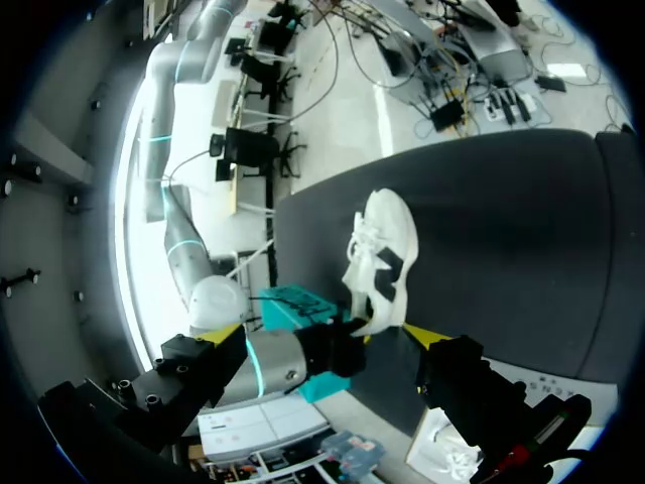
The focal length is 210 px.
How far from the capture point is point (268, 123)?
3.166 metres

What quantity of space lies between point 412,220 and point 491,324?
240 mm

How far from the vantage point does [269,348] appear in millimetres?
252

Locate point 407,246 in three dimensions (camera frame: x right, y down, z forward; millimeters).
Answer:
(151, -3, 367)

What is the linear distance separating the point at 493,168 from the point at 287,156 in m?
2.686

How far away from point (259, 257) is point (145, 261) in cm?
186.3

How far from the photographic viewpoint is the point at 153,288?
238.9 centimetres

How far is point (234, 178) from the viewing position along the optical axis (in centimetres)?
249.3

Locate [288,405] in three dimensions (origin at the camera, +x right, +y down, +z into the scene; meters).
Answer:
(-0.559, 2.473, 2.639)

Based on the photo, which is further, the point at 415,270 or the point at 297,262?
the point at 297,262

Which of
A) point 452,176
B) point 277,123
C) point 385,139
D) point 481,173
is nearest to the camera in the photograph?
point 481,173

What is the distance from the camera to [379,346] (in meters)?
0.485

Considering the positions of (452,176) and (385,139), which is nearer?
(452,176)

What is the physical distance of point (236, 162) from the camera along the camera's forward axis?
80.93 inches

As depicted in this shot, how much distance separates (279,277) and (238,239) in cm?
228.8

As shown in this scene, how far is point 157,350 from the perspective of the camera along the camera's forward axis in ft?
7.868

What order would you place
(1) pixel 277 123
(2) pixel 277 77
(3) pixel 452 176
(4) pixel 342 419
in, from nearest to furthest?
(3) pixel 452 176, (4) pixel 342 419, (2) pixel 277 77, (1) pixel 277 123

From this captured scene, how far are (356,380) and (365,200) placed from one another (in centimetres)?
53.7

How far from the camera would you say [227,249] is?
2.974 meters

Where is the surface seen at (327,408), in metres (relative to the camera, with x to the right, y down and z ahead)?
(0.037, 2.294, 2.410)

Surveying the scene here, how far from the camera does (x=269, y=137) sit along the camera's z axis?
222.1 cm

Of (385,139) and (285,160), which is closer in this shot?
(385,139)

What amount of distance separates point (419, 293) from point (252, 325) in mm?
3394
